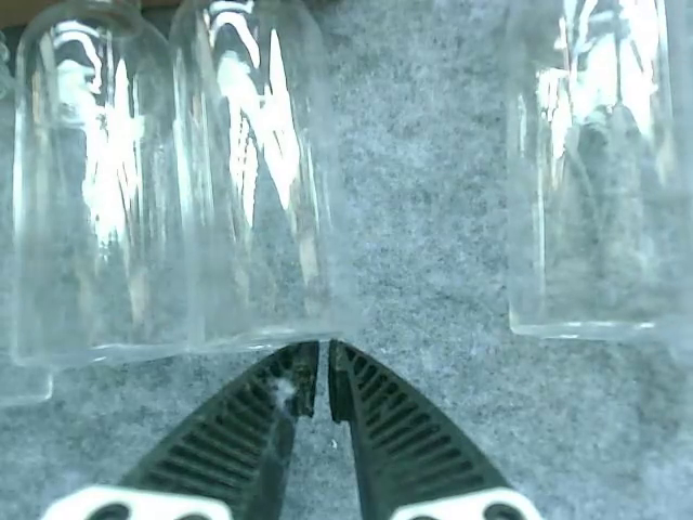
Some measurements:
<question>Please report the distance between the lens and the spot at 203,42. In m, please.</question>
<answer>0.126 m.</answer>
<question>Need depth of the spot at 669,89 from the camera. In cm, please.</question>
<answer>14.2 cm.</answer>
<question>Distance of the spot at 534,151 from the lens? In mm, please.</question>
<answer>143 mm.</answer>
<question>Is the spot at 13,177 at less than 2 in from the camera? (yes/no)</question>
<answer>No.</answer>
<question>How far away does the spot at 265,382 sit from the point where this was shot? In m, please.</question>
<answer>0.108 m.</answer>
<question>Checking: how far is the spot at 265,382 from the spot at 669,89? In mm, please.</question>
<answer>139 mm.</answer>
